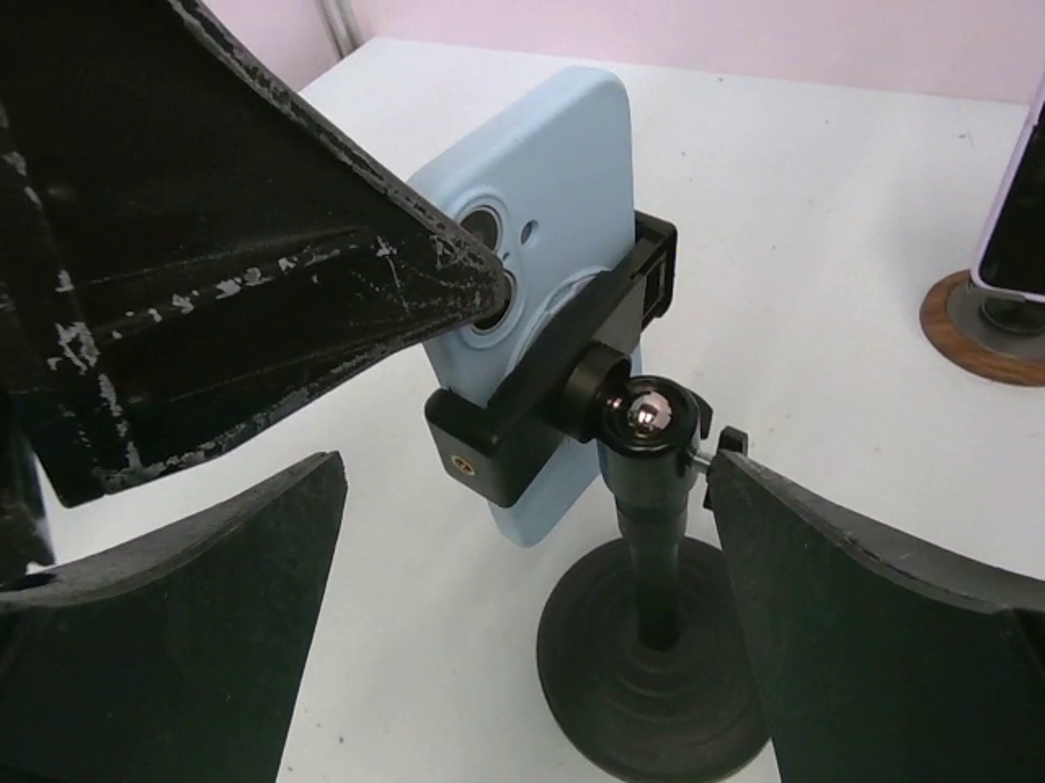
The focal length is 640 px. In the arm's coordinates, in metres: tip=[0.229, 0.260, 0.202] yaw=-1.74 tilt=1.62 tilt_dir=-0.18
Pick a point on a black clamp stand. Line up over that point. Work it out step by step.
Black clamp stand: pixel (647, 681)
Spot straight below the gripper: (609, 701)
Gap right in the picture ~ 0.018 m
Gap up in the picture ~ 0.008 m
Picture right, in the arm's axes = (cos(yaw), sin(yaw)) = (cos(-1.74), sin(-1.74)) = (-0.168, -0.986)
Picture up, in the arm's axes = (-sin(yaw), cos(yaw)) = (0.986, -0.168)
Move = gap right * picture right + gap up * picture up = 0.018 * (-0.168, -0.986) + 0.008 * (0.986, -0.168) = (0.005, -0.019) m
New position = tip + move = (0.229, 0.260) + (0.005, -0.019) = (0.234, 0.241) m
Distance to move = sqrt(0.005**2 + (-0.019)**2) = 0.01965 m
Lined up to begin with (within 0.02 m)? 0.01965 < 0.02, so yes
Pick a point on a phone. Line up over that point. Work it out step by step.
Phone: pixel (539, 183)
Spot straight below the gripper: (609, 701)
Gap right in the picture ~ 0.013 m (as if seen from straight overhead; perspective puts the point's pixel left of the landing spot)
Gap up in the picture ~ 0.046 m
Picture right, in the arm's axes = (cos(yaw), sin(yaw)) = (cos(-1.74), sin(-1.74)) = (-0.168, -0.986)
Picture up, in the arm's axes = (-sin(yaw), cos(yaw)) = (0.986, -0.168)
Move = gap right * picture right + gap up * picture up = 0.013 * (-0.168, -0.986) + 0.046 * (0.986, -0.168) = (0.043, -0.021) m
New position = tip + move = (0.229, 0.260) + (0.043, -0.021) = (0.272, 0.239) m
Distance to move = sqrt(0.043**2 + (-0.021)**2) = 0.048 m
Lined up to begin with (within 0.02 m)? 0.048 >= 0.02, so no
